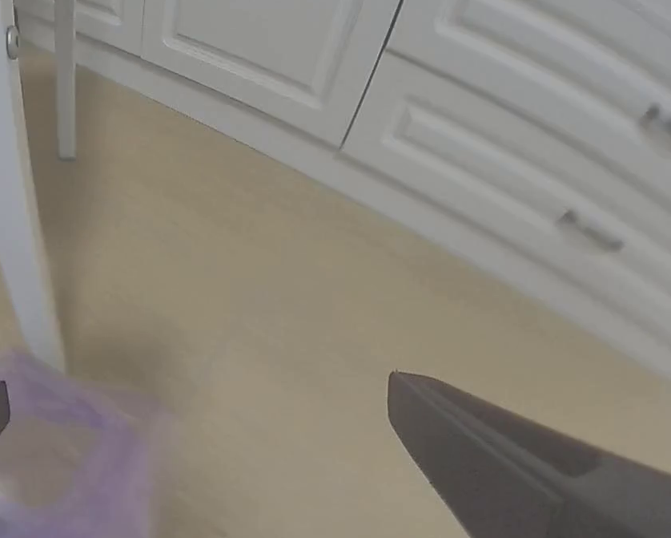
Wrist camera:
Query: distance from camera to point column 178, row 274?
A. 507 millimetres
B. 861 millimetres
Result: A
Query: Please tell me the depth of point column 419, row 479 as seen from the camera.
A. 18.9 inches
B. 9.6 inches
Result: A
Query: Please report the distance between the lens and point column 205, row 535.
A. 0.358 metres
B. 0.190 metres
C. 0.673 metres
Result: A
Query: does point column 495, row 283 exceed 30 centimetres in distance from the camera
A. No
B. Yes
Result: B
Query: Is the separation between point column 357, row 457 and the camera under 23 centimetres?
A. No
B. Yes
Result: A
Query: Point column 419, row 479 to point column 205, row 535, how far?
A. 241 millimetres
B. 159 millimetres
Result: A
